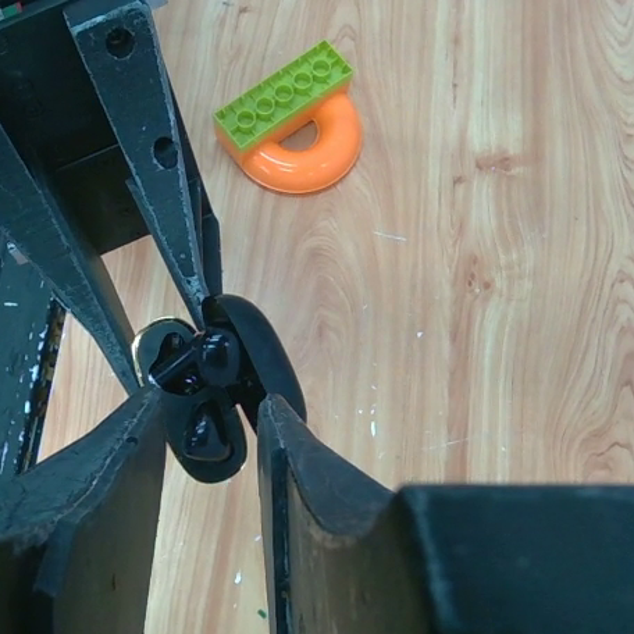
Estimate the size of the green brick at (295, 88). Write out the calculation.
Physical span ≈ 9.6 cm
Edge pixels: (226, 134), (341, 58)
Span in the image = √((341 − 226)² + (134 − 58)²) = 138 px
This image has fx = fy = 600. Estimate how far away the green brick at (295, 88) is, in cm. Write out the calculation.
Depth = focal length × physical span ÷ span in the image = 600 × 9.6 ÷ 138 = 41.7 cm
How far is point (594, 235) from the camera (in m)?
0.408
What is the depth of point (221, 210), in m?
0.416
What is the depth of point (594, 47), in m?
0.440
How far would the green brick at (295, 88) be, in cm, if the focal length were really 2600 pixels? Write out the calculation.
Depth = focal length × physical span ÷ span in the image = 2600 × 9.6 ÷ 138 = 180.9 cm
